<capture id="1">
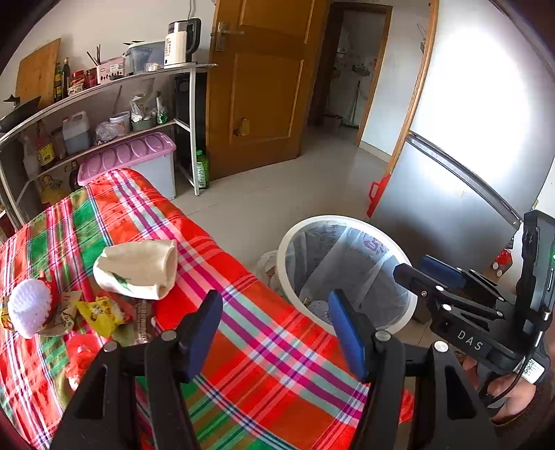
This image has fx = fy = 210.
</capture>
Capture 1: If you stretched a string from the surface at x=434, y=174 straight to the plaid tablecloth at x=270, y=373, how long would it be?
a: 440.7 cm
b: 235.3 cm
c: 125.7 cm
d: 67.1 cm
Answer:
d
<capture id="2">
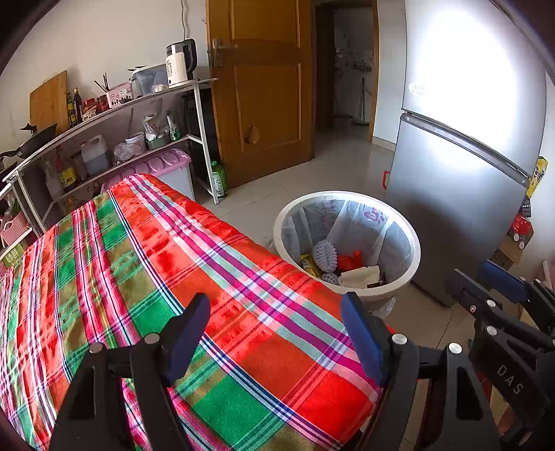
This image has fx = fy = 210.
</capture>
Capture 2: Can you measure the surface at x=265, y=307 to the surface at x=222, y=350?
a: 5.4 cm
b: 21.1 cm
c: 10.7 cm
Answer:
a
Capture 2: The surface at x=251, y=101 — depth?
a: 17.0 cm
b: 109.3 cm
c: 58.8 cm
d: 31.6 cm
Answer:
b
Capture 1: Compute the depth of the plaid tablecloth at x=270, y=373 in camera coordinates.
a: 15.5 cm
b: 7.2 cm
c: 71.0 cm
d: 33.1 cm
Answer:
a
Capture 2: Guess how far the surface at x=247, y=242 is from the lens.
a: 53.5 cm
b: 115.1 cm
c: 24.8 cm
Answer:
c
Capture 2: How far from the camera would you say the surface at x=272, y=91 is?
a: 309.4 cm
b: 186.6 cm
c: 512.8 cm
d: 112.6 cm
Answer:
d
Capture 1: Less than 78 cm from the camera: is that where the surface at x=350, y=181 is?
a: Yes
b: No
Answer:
b
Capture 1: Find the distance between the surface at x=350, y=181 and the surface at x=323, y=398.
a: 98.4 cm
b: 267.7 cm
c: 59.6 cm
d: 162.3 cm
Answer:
d
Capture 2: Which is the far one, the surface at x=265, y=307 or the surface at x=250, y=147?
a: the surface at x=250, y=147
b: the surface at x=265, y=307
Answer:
a
